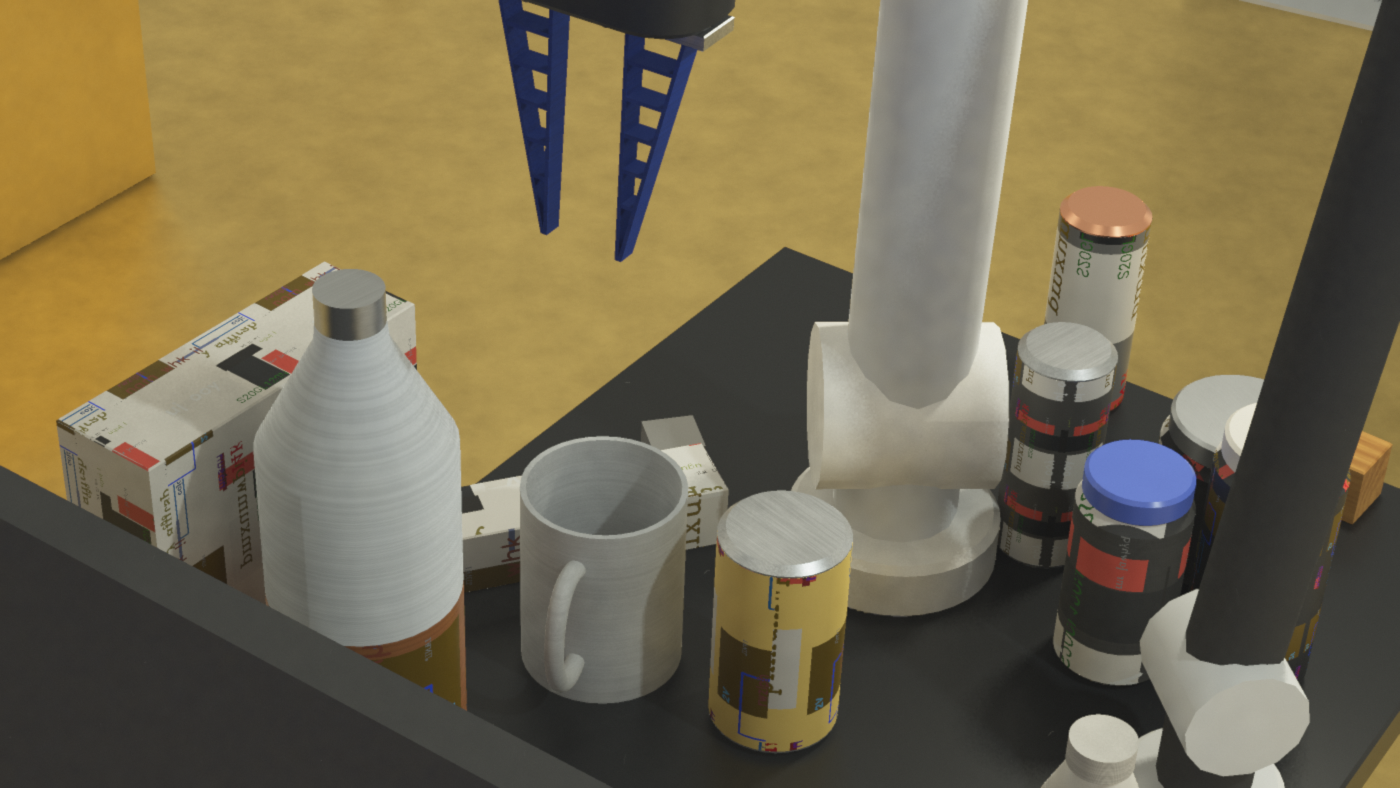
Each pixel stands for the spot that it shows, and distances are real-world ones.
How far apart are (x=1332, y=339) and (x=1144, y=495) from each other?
0.722ft

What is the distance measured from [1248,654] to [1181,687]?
3.6 cm

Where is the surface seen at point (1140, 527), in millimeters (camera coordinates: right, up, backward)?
(219, -66, -1267)

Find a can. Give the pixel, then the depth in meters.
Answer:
(779, 620), 1.224 meters

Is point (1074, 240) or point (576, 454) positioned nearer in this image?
point (576, 454)

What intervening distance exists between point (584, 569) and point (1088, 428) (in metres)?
0.288

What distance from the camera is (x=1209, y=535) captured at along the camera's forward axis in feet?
4.218

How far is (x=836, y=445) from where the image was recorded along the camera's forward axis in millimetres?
1315

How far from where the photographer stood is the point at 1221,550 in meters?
1.141

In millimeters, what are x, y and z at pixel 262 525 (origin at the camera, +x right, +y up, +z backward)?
(-188, -57, -1096)

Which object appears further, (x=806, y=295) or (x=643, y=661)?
(x=806, y=295)

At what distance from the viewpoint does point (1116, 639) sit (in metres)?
1.305

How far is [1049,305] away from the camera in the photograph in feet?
4.924

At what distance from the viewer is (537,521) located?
125.6 centimetres

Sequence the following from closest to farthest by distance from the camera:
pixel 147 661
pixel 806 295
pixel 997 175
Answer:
pixel 147 661 < pixel 997 175 < pixel 806 295

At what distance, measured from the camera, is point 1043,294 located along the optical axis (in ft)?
9.024

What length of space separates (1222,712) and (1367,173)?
27.3 cm

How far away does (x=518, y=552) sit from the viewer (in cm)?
136.9
